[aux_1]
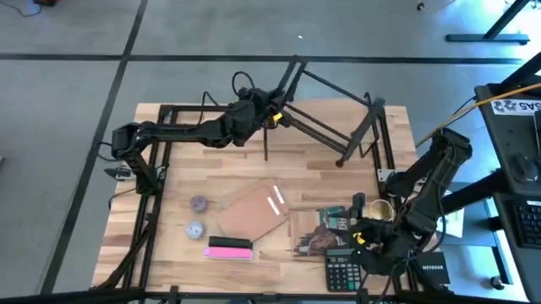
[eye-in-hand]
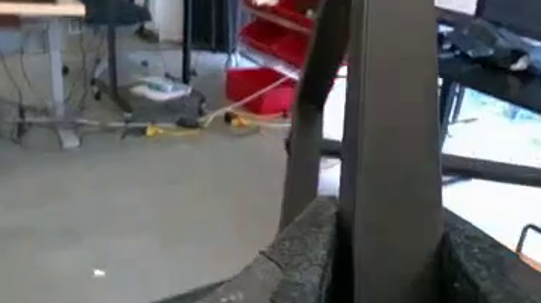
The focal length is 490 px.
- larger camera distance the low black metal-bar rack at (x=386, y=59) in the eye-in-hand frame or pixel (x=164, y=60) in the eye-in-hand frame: pixel (x=164, y=60) in the eye-in-hand frame
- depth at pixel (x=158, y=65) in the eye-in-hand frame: 3.85 metres
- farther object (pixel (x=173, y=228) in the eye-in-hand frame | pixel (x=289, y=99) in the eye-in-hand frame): pixel (x=289, y=99) in the eye-in-hand frame
